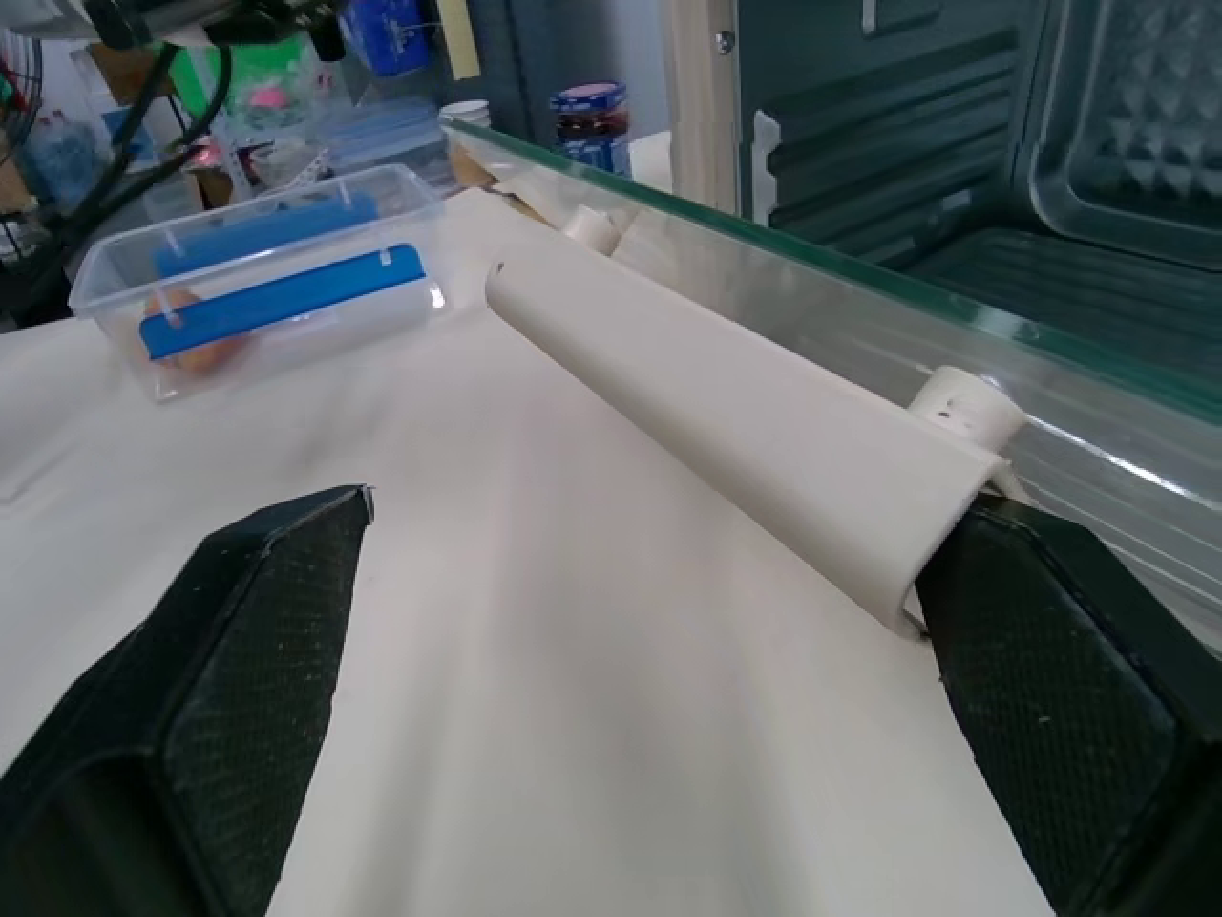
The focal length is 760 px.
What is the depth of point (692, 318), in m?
0.12
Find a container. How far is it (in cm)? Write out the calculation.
Location: (268, 276)
Edges: (100, 328), (441, 237)
Size in pixels = √((441 - 100)² + (328 - 237)²) = 353 px
Real size ≈ 18.0 cm
Distance = focal length · real size / size in pixels = 760 · 18.0 / 353 = 38.8 cm
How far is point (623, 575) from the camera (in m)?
0.26
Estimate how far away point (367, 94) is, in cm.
103.9
